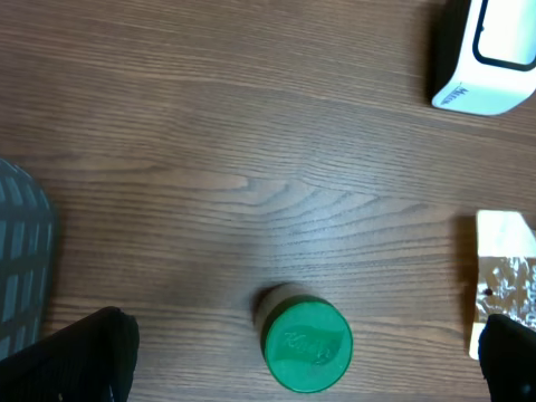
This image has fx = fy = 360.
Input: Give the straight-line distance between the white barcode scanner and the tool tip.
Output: ~0.343 m
